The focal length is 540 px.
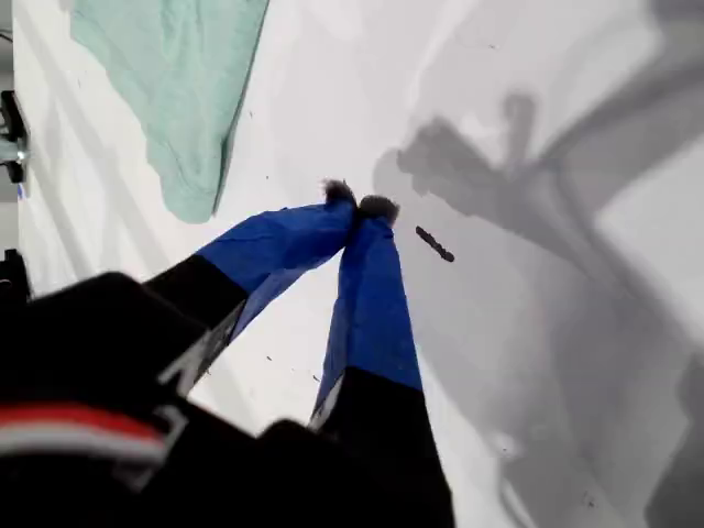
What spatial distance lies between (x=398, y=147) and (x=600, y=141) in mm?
64

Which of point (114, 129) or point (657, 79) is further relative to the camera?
point (114, 129)

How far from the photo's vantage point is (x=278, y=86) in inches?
8.46

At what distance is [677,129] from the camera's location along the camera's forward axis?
123mm

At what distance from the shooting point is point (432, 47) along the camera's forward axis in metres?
0.162

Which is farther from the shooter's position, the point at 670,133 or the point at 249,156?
the point at 249,156

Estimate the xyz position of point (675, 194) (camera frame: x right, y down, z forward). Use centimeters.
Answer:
(7.5, -1.6, 12.6)

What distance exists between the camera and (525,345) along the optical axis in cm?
16.3

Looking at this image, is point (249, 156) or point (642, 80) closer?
point (642, 80)

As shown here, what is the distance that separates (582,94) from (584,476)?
107 millimetres

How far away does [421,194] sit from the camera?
0.580ft

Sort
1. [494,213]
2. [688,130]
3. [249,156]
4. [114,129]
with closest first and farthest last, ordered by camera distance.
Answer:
[688,130] → [494,213] → [249,156] → [114,129]

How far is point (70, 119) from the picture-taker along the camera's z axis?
14.74 inches

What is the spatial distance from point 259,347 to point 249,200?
7.5 centimetres

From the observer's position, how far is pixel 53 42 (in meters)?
0.363

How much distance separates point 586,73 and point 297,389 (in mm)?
181

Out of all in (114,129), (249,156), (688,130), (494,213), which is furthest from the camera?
(114,129)

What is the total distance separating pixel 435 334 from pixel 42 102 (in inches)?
14.58

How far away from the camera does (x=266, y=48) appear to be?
0.705 feet

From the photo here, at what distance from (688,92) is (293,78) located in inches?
5.31

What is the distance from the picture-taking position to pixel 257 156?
236 millimetres

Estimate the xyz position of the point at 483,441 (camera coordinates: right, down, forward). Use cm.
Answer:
(4.5, 6.0, 18.3)

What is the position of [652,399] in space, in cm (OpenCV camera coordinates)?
(7.8, 3.5, 14.0)
